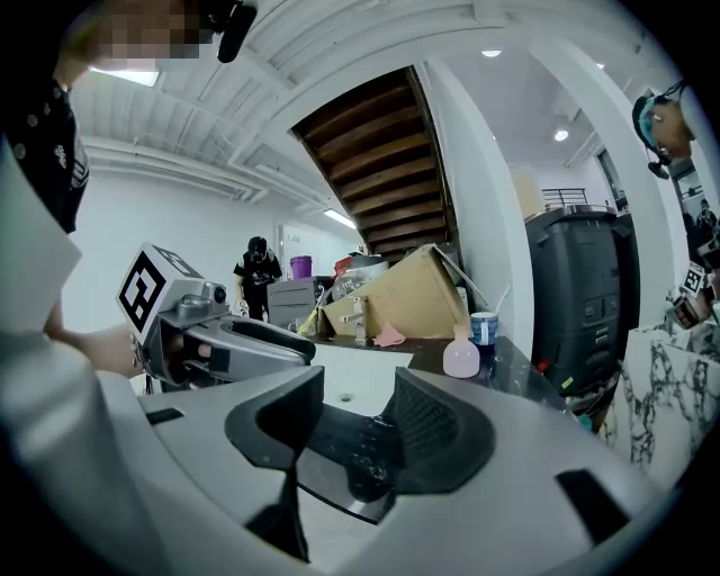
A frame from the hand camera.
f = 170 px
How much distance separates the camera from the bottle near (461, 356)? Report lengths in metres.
0.30 metres.
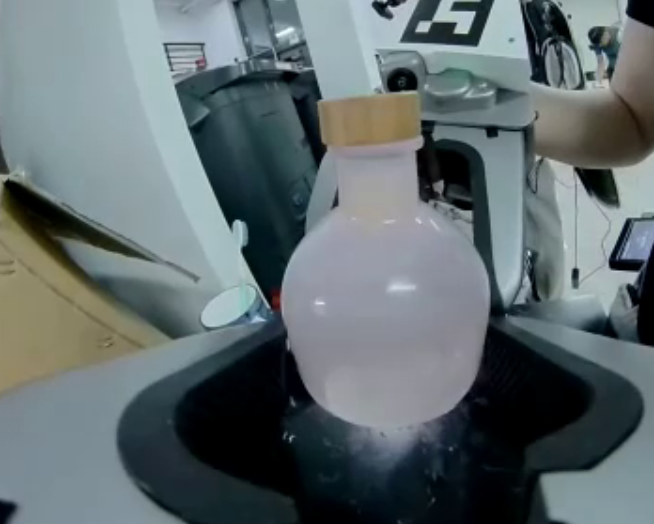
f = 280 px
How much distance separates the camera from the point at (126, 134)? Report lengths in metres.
0.56 metres.
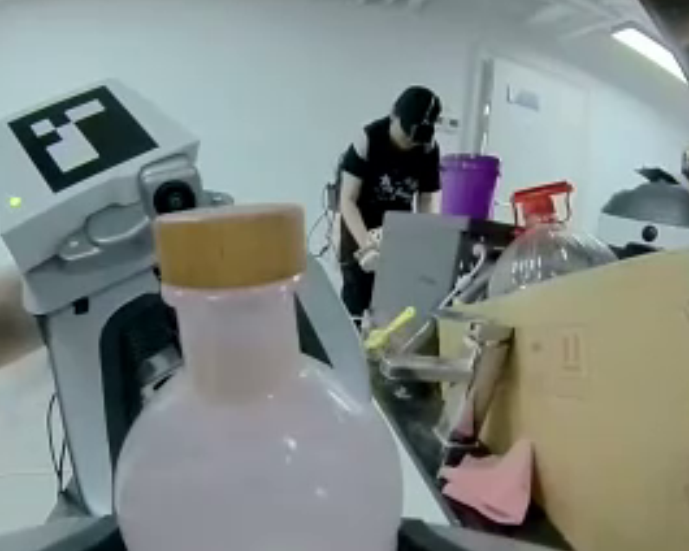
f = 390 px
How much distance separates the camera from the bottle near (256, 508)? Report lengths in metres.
0.06 metres.
